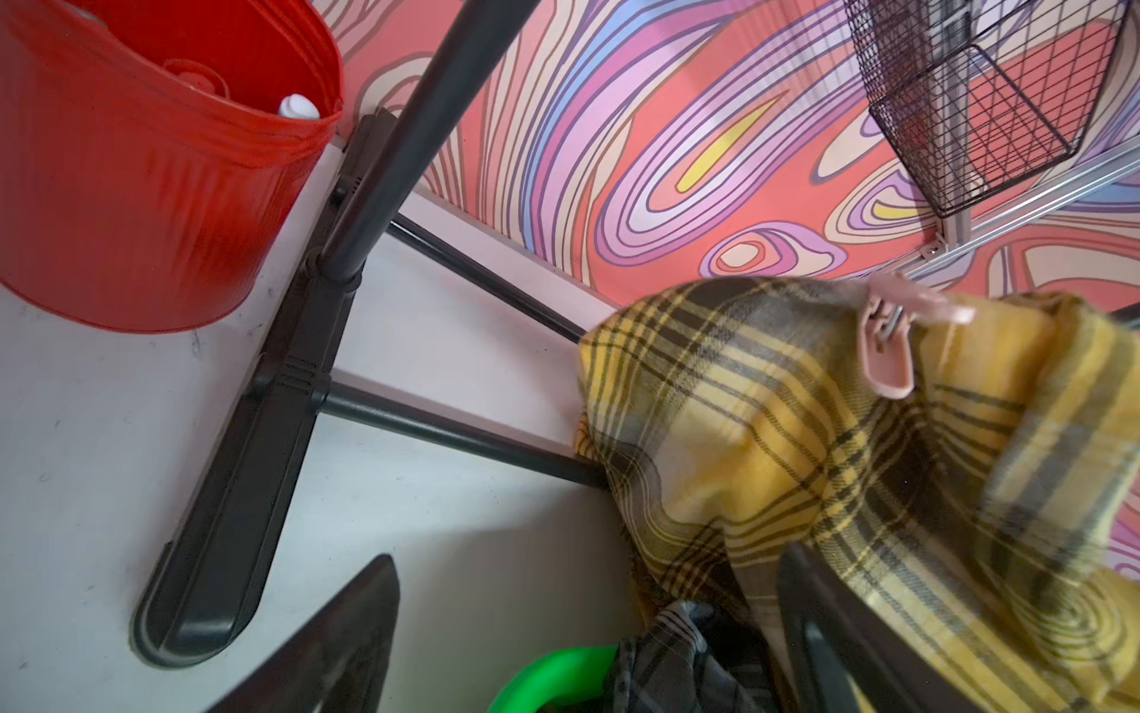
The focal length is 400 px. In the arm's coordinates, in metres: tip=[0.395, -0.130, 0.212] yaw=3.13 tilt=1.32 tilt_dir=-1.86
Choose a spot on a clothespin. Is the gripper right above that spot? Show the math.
Clothespin: at (884, 347)
Going straight down, the gripper lands at: (282, 657)
Error right in the picture ≈ 0.120 m
Error up in the picture ≈ 0.096 m
Picture right, in the arm's axes = (cos(yaw), sin(yaw)) = (cos(3.13), sin(3.13)) = (-1.000, 0.012)
Picture up, in the arm's axes = (-sin(yaw), cos(yaw)) = (-0.012, -1.000)
Move = error right × picture right + error up × picture up = 0.120 × (-1.000, 0.012) + 0.096 × (-0.012, -1.000) = (-0.121, -0.095) m
Goal = tip + move = (0.395, -0.130) + (-0.121, -0.095) = (0.274, -0.225) m
Length of the move = √((-0.121)² + (-0.095)²) = 0.154 m
Lined up (within 0.02 m)? 0.154 ≥ 0.02, so no
